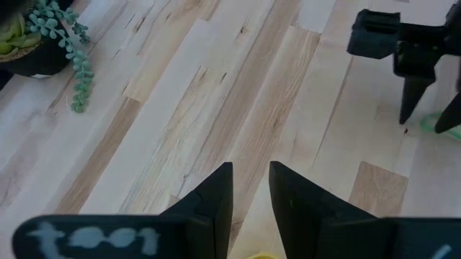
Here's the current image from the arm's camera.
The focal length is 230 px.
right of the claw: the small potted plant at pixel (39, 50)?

No.

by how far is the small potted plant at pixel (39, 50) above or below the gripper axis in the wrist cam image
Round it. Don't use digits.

Five centimetres up.

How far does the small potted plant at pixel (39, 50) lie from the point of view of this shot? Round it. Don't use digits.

Twenty-nine centimetres.

